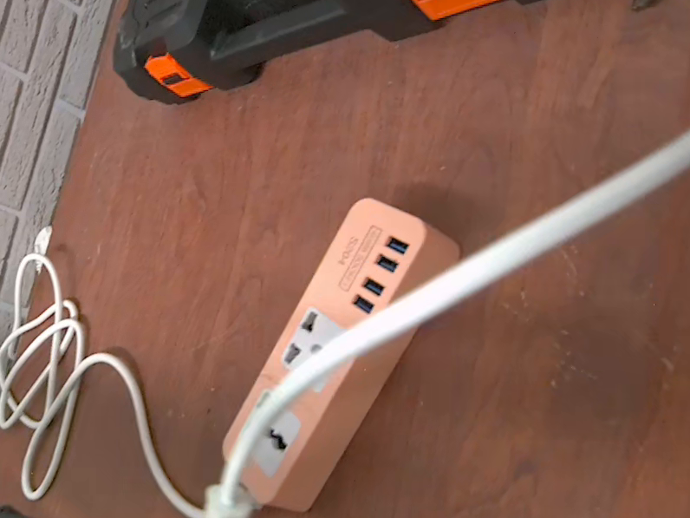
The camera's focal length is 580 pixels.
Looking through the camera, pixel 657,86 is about 302 mm away.
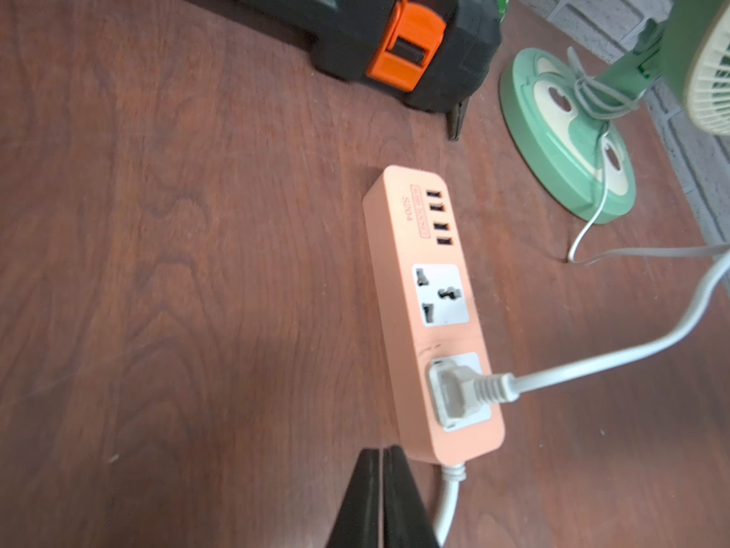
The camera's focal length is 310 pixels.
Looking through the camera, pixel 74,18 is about 162 mm away.
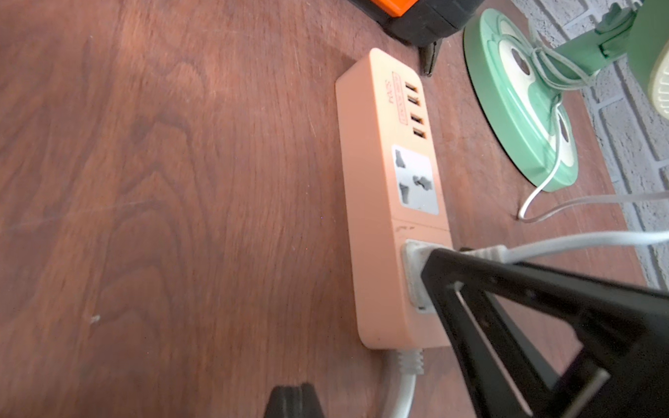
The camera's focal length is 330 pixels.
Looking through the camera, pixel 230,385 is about 119 mm away.
